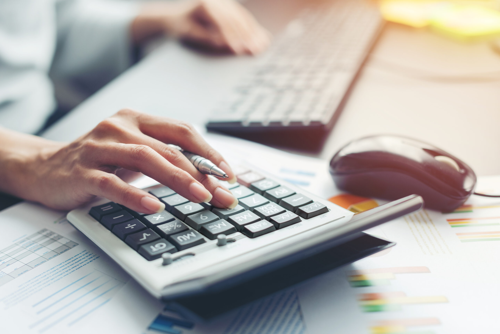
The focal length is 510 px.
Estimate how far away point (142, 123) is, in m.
0.351
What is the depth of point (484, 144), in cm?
40.0
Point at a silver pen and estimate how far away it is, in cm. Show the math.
Pixel: (201, 163)
Edge pixels: (167, 144), (228, 177)
Apparent size = √((228 − 167)² + (177 − 144)²) = 69 px
Physical size ≈ 4.4 cm
Distance from the camera = focal length × physical size / apparent size = 510 × 4.4 / 69 = 32.5 cm
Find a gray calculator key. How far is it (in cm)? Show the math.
Pixel: (217, 229)
Edge pixels: (200, 231), (235, 227)
Apparent size = √((235 − 200)² + (231 − 227)²) = 35 px
Physical size ≈ 1.9 cm
Distance from the camera = focal length × physical size / apparent size = 510 × 1.9 / 35 = 27.7 cm
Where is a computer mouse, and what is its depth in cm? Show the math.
Pixel: (403, 171)
Edge pixels: (332, 160), (475, 184)
Apparent size = √((475 − 332)² + (184 − 160)²) = 145 px
Physical size ≈ 9.5 cm
Distance from the camera = focal length × physical size / apparent size = 510 × 9.5 / 145 = 33.4 cm
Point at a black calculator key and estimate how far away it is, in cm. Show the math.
Pixel: (156, 249)
Edge pixels: (139, 253), (173, 246)
Apparent size = √((173 − 139)² + (253 − 246)²) = 35 px
Physical size ≈ 1.8 cm
Distance from the camera = focal length × physical size / apparent size = 510 × 1.8 / 35 = 26.2 cm
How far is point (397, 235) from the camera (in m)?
0.312
